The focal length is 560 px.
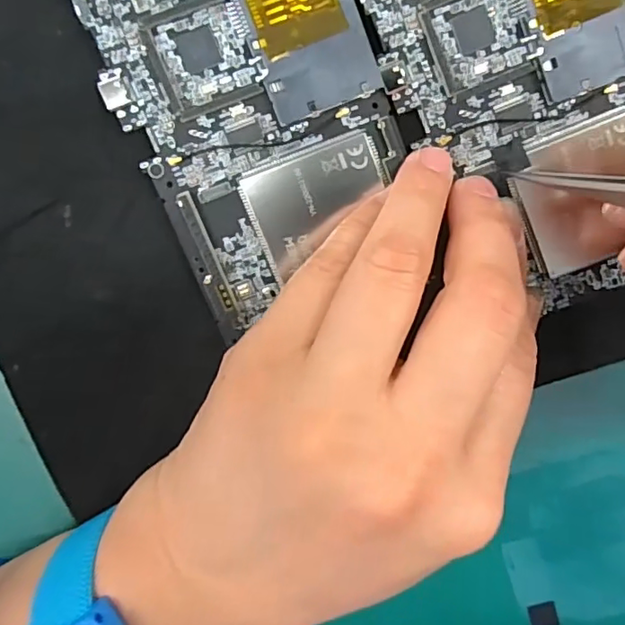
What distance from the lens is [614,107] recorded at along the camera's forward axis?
0.495ft

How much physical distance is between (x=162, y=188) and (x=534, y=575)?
19.2cm

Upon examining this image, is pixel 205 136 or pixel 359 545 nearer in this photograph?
pixel 359 545

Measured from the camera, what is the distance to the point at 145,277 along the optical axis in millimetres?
180

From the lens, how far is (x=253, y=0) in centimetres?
14.6

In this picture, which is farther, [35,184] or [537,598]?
[537,598]

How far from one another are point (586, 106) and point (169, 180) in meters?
0.126

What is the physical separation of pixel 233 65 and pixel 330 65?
0.092ft

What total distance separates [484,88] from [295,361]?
96mm

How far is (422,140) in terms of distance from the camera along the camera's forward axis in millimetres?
160

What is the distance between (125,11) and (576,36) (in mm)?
127

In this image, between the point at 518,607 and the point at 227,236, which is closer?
the point at 227,236

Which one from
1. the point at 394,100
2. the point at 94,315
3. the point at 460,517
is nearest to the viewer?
the point at 460,517

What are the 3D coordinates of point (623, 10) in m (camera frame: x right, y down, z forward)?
(0.087, -0.084, 0.138)

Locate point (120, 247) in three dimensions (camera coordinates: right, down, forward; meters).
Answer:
(-0.058, -0.022, 0.177)

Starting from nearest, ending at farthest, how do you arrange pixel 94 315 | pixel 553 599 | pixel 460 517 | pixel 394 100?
pixel 460 517
pixel 394 100
pixel 94 315
pixel 553 599

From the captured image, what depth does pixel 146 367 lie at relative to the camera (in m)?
0.187

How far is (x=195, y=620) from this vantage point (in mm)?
158

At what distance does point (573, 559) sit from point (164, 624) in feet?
0.487

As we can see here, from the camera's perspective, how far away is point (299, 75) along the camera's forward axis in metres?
0.152

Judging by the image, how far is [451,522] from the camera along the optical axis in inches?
4.95

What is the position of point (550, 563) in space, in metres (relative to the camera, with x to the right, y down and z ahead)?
(0.090, 0.092, 0.219)

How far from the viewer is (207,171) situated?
16.3cm
